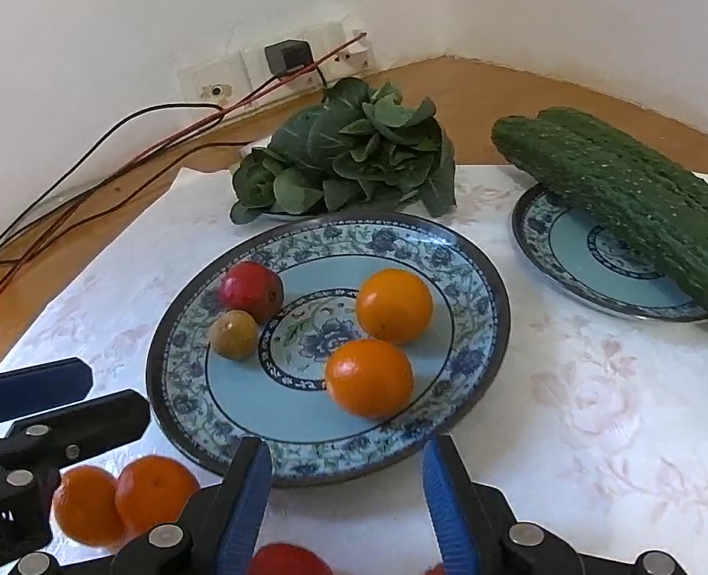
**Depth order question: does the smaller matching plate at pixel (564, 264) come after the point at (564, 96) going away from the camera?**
nope

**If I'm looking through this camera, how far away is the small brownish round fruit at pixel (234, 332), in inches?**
8.2 in.

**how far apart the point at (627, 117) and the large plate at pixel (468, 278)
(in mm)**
Approximately 352 mm.

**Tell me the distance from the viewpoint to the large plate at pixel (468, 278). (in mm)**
Estimated at 224 mm.

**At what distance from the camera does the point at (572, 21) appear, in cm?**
Estimated at 45.2 cm.

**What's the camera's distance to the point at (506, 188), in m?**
Maybe 0.316 m.

